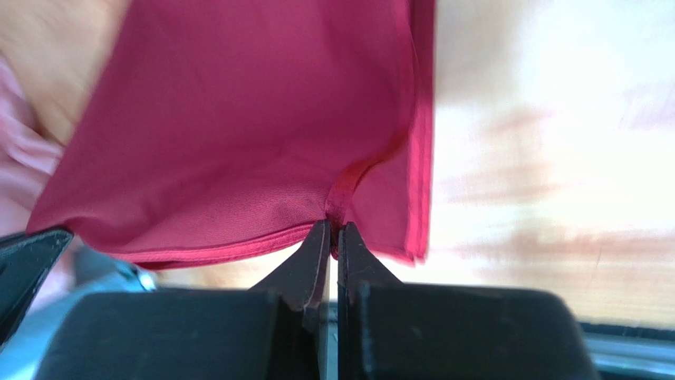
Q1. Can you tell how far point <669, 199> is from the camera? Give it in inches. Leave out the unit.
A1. 7.5

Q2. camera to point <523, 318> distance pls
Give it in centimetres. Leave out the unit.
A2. 3.2

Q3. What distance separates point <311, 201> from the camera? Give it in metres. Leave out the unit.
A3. 0.154

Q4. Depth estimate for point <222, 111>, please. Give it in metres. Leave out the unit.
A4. 0.261

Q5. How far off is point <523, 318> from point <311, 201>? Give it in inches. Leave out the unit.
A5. 4.9

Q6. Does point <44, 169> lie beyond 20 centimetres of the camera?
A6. Yep

